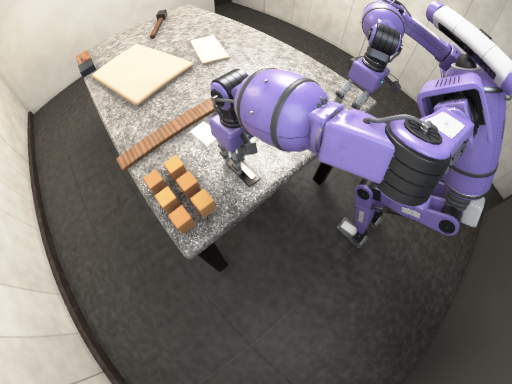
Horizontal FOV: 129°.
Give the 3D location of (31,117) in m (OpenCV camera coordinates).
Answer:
(-2.765, -0.918, 1.713)

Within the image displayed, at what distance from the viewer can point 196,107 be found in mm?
739

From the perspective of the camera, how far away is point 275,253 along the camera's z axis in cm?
128.2

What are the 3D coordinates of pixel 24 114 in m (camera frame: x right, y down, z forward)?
(-2.807, -0.940, 1.611)

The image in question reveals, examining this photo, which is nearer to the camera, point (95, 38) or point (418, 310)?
point (418, 310)

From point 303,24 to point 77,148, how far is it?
3.06 metres

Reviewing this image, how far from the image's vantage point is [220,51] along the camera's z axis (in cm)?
91.3

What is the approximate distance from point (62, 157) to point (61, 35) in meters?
1.55

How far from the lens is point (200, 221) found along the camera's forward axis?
1.918ft

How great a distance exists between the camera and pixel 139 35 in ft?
3.50

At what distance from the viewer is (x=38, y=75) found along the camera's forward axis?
1.56 meters

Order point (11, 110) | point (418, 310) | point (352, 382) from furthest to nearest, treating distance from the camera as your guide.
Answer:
1. point (11, 110)
2. point (418, 310)
3. point (352, 382)

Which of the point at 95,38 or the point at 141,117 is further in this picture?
the point at 95,38

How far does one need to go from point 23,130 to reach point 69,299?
197.9 centimetres

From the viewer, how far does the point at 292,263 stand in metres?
1.26

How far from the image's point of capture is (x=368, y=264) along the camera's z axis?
1.26 m

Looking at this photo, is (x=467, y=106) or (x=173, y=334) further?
(x=173, y=334)

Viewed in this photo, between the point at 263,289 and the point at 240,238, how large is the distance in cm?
32.6

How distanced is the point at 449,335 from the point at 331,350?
845mm

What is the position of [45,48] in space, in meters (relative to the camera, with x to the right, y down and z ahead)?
(-2.404, -1.639, 1.411)

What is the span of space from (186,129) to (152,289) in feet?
3.17

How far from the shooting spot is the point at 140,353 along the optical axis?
0.97 m

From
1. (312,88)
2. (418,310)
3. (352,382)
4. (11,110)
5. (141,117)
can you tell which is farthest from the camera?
(11,110)
